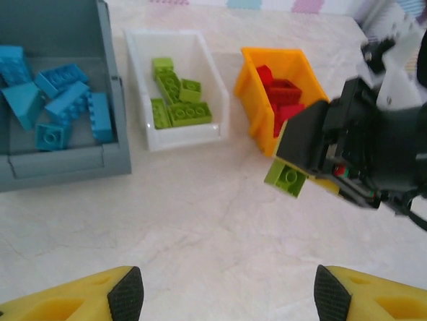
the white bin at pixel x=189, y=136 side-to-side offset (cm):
5.3 to the left
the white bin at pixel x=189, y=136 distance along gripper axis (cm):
31.7
